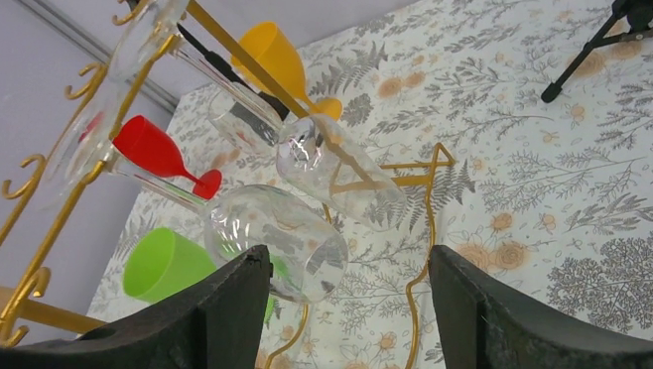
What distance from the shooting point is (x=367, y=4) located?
2.449ft

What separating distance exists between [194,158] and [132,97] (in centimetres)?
66.3

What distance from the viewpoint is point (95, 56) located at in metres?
0.961

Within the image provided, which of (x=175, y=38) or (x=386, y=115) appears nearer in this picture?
(x=175, y=38)

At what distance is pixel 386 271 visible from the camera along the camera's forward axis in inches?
19.17

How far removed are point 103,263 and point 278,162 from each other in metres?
0.743

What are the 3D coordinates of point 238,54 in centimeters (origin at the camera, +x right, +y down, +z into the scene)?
(-7.1, -10.7, 36.0)

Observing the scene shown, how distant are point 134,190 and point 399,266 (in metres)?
0.726

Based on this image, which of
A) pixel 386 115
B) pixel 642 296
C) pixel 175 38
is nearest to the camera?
pixel 175 38

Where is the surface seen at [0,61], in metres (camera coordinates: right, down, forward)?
(-0.595, -0.225, 0.824)

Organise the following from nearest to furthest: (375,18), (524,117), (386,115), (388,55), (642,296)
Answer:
(642,296) < (524,117) < (386,115) < (388,55) < (375,18)

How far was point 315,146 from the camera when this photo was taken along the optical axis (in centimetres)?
31.7

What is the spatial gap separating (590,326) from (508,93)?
1.610 feet

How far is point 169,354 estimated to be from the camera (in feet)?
0.230

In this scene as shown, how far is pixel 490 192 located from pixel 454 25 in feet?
0.983

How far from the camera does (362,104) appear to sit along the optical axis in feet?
2.172

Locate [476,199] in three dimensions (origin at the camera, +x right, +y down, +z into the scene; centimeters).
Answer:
(16.7, 1.7, 46.5)

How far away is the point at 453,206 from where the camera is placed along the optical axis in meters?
0.478

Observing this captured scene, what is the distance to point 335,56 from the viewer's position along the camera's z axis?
0.775m

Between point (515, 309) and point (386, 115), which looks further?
point (386, 115)

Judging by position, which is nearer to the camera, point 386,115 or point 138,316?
point 138,316

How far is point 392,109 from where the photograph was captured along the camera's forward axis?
0.617m

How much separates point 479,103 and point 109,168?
0.446 m
